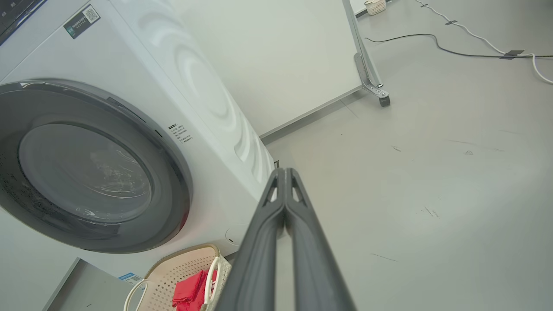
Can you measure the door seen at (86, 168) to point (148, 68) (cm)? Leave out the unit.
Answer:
32.5
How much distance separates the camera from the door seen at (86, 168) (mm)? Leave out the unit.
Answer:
517
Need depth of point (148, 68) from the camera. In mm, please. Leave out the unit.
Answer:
387
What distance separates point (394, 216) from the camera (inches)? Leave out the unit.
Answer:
21.5
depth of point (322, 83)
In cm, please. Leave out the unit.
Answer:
100.2
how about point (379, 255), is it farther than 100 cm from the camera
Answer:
No.
